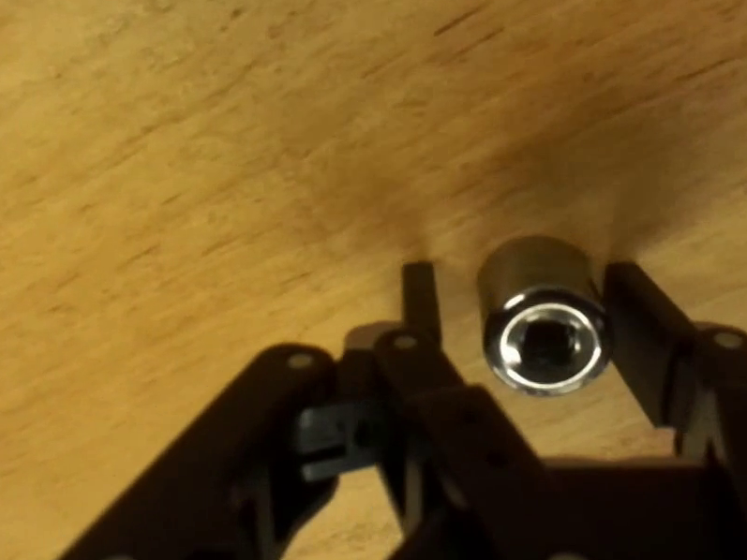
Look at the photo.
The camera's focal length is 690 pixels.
From end to end, how long is the small shiny metal cylinder at column 546, row 347?
A: 1.0cm B: 6.8cm C: 3.6cm D: 1.9cm
C
Any idea how wide the small shiny metal cylinder at column 546, row 347 is?
A: 4.8cm B: 1.3cm C: 2.5cm D: 9.0cm
C
